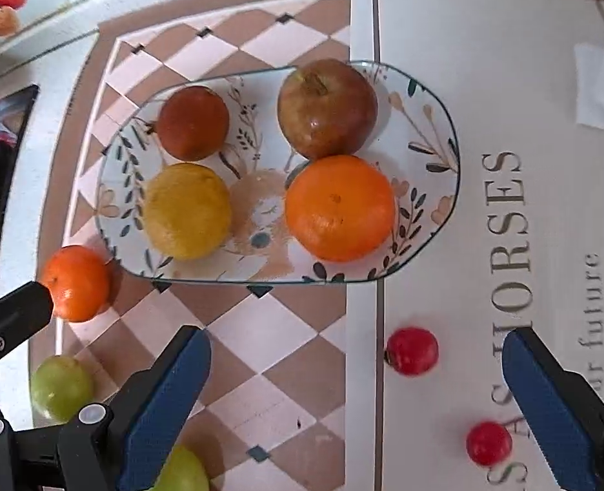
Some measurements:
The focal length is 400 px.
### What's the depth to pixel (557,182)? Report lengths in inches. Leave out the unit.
9.3

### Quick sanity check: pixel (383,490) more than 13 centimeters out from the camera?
yep

